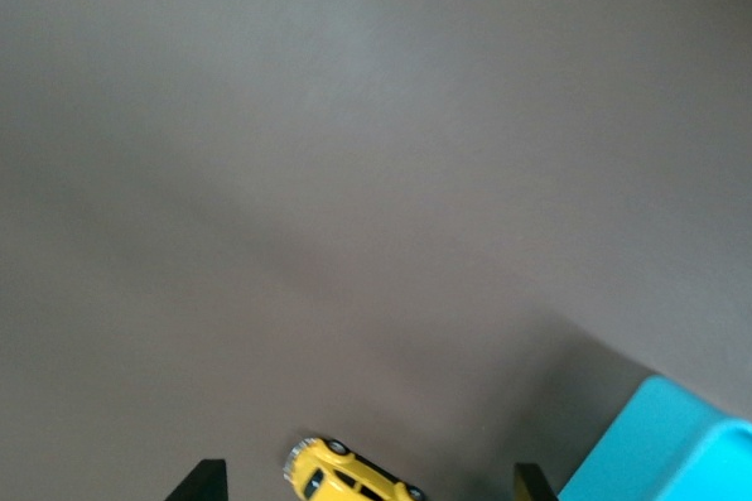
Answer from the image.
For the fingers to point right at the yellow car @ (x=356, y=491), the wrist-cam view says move down.
